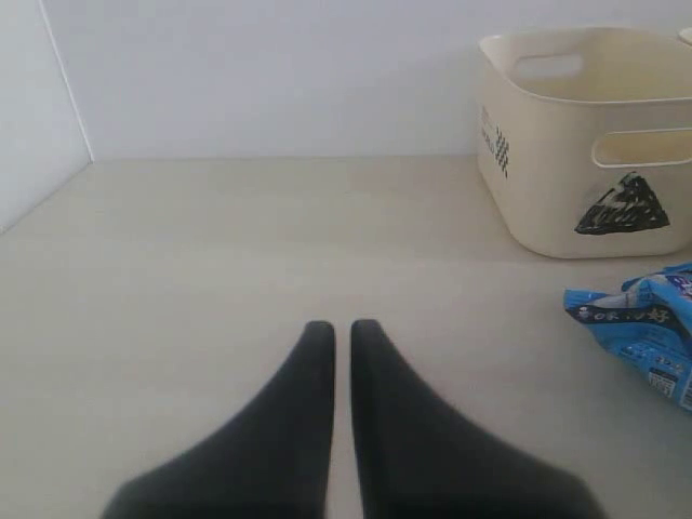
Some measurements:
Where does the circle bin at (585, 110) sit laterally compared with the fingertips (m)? For the circle bin at (585, 110): 0.164 m to the right.
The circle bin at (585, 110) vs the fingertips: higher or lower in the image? The circle bin at (585, 110) is higher in the image.
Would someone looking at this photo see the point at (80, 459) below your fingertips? Yes.
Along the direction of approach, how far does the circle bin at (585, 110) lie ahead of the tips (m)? Something like 0.274 m.
